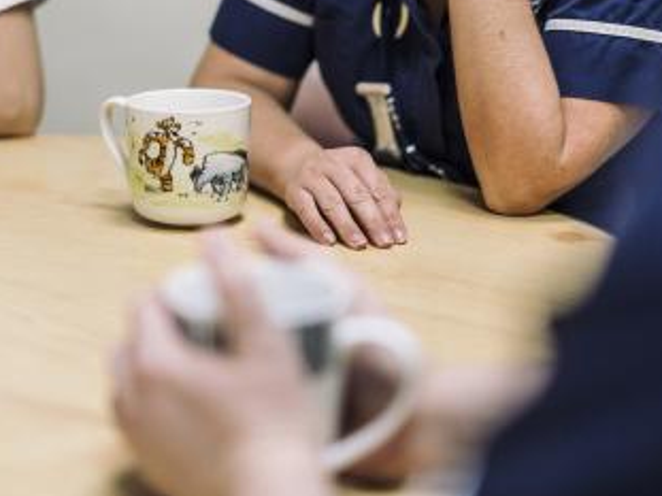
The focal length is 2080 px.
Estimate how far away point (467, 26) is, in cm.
152.5
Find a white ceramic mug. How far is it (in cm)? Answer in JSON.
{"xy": [316, 343], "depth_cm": 99.0}
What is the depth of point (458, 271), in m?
1.336
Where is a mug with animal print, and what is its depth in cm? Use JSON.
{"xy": [181, 152], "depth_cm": 140.5}
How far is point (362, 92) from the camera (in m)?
1.679
